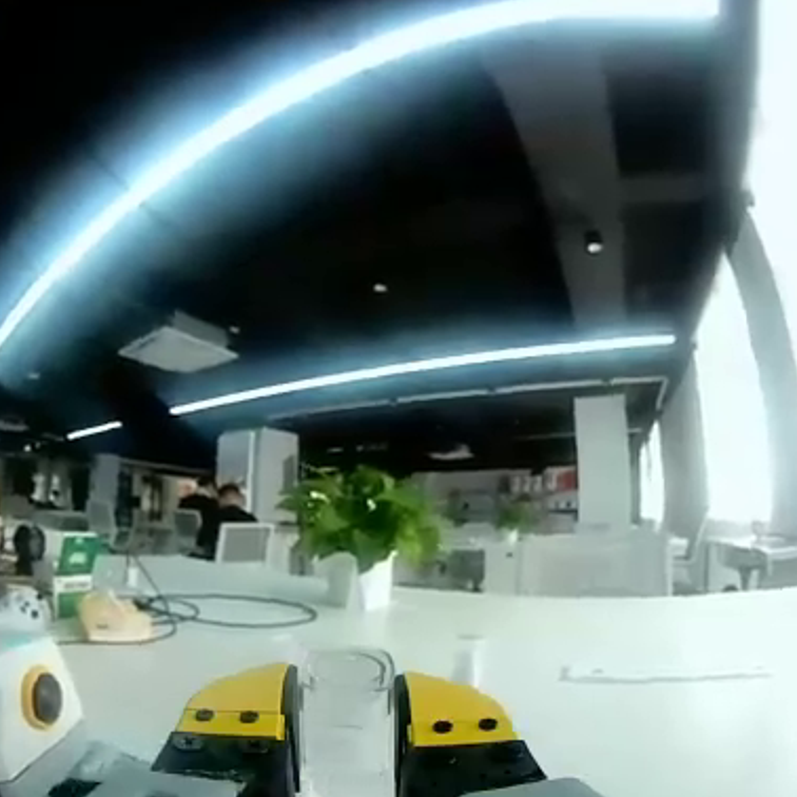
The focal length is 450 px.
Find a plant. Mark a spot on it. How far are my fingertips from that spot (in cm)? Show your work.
Where the fingertips would meet: at (402, 642), depth ≈ 12.8 cm
Plant: at (365, 513), depth ≈ 89.2 cm
Forward = object depth - fingertip depth = 89.2 - 12.8 = 76.4 cm
Right of the fingertips ≈ -1.0 cm
Down from the fingertips ≈ 5.2 cm
Distance = √(forward² + right² + down²) = √(76.4² + (-1.0)² + 5.2²) = 76.6 cm
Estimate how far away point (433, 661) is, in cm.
58.3
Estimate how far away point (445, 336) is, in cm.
366.1
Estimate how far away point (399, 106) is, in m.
1.647
